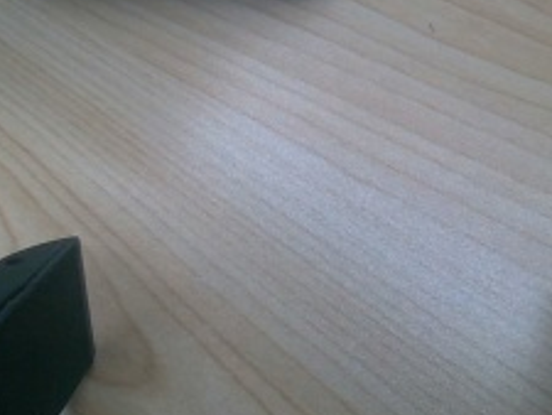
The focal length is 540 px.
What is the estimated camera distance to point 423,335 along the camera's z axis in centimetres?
9.9

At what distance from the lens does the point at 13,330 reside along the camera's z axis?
2.63 inches

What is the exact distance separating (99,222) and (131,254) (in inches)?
0.42

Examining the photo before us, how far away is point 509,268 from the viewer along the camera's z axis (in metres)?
0.105

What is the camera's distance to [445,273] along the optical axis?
0.105 meters

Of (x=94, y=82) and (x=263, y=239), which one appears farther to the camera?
(x=94, y=82)

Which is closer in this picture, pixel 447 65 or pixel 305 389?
pixel 305 389

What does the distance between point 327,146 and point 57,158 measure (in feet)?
0.198

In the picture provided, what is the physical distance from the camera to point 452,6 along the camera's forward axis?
0.138 meters

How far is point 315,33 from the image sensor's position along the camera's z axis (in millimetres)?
136

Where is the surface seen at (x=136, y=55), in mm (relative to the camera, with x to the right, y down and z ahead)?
(-35, -38, 134)

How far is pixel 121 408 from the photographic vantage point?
96 mm

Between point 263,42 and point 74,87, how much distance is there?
0.047 meters

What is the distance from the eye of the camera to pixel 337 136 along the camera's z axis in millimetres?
121

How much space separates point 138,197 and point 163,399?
0.042 m

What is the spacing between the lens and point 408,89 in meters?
0.126

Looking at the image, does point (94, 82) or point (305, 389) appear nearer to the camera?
point (305, 389)

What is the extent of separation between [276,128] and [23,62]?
66 mm

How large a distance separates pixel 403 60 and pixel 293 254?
58 mm

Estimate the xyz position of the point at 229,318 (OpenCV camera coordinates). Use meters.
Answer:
(-0.009, 0.021, 0.102)

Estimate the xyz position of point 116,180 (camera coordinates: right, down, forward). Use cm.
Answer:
(-3.5, -0.6, 11.8)
